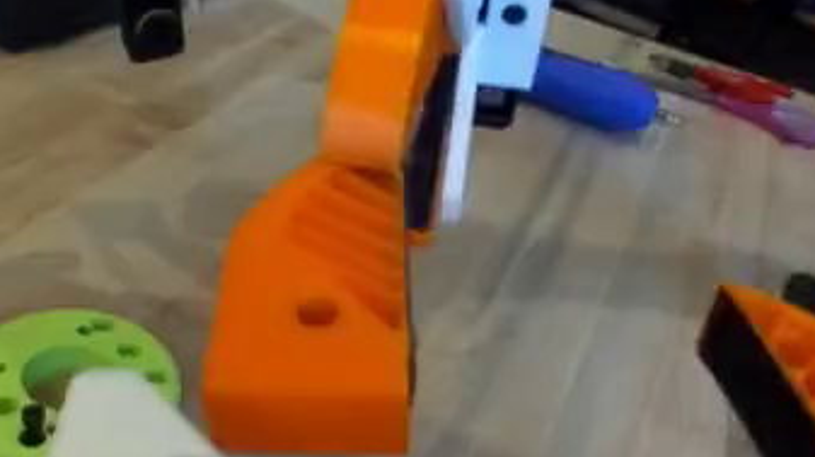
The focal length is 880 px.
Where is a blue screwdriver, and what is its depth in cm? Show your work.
Pixel: (596, 88)
Edges: (583, 122), (604, 66)
Size in the image = √((604 - 583)² + (122 - 66)²) = 60 px
Actual size ≈ 4.6 cm
Distance from the camera = focal length × actual size / size in the image = 880 × 4.6 / 60 = 67.5 cm
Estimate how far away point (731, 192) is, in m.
0.655
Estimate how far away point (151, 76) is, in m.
0.628
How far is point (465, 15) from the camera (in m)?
0.229
